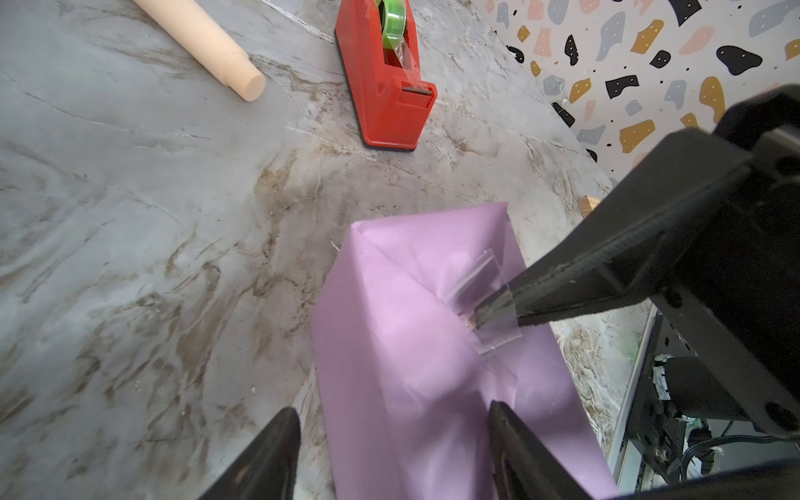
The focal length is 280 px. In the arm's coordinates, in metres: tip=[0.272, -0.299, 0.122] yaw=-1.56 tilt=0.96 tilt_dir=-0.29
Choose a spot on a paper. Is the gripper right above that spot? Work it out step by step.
Paper: pixel (409, 386)
Spot straight below the gripper: (392, 426)
Error right in the picture ~ 0.000 m
Error up in the picture ~ 0.011 m
Picture right, in the arm's axes = (cos(yaw), sin(yaw)) = (cos(-1.56), sin(-1.56)) = (0.011, -1.000)
Picture up, in the arm's axes = (-sin(yaw), cos(yaw)) = (1.000, 0.011)
Move = error right * picture right + error up * picture up = 0.000 * (0.011, -1.000) + 0.011 * (1.000, 0.011) = (0.011, 0.000) m
Goal = tip + move = (0.272, -0.299) + (0.011, 0.000) = (0.283, -0.299) m
Distance to move = sqrt(0.011**2 + 0.000**2) = 0.011 m
Lined up (within 0.02 m)? 0.011 < 0.02, so yes
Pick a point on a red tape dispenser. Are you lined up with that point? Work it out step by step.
Red tape dispenser: pixel (376, 26)
Spot straight below the gripper: (392, 426)
Error right in the picture ~ 0.002 m
Error up in the picture ~ 0.295 m
Picture right, in the arm's axes = (cos(yaw), sin(yaw)) = (cos(-1.56), sin(-1.56)) = (0.011, -1.000)
Picture up, in the arm's axes = (-sin(yaw), cos(yaw)) = (1.000, 0.011)
Move = error right * picture right + error up * picture up = 0.002 * (0.011, -1.000) + 0.295 * (1.000, 0.011) = (0.295, 0.001) m
Goal = tip + move = (0.272, -0.299) + (0.295, 0.001) = (0.567, -0.298) m
Distance to move = sqrt(0.295**2 + 0.001**2) = 0.295 m
Lined up (within 0.02 m)? 0.295 >= 0.02, so no
